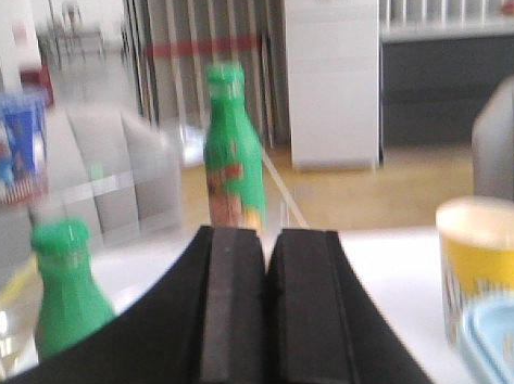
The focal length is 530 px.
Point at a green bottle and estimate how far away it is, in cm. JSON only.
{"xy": [233, 146], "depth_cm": 57.9}
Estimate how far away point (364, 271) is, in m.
0.894
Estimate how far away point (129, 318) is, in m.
0.079
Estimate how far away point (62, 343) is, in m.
0.412
